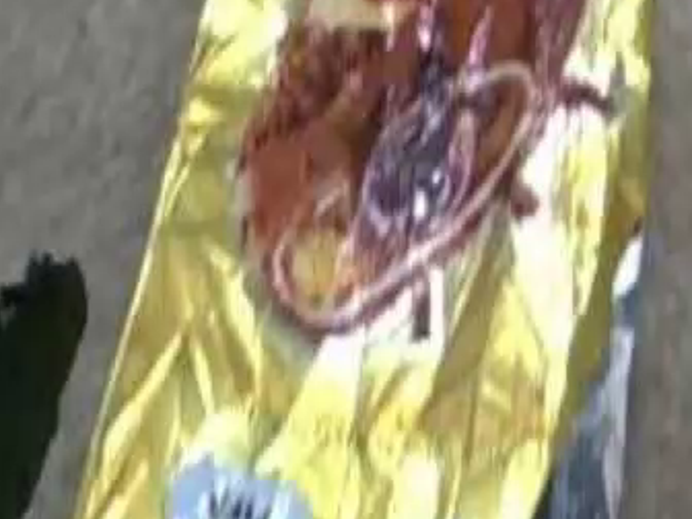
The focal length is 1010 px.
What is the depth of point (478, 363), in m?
0.143
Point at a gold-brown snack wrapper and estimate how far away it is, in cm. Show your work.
Position in the image: (402, 209)
Edge pixels: (164, 185), (611, 299)
Size in the image = √((611 − 164)² + (299 − 185)²) = 461 px
True size ≈ 6.7 cm
Depth = focal length × true size / size in the image = 1010 × 6.7 / 461 = 14.7 cm
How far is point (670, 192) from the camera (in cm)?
17.1
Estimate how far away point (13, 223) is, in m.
0.159
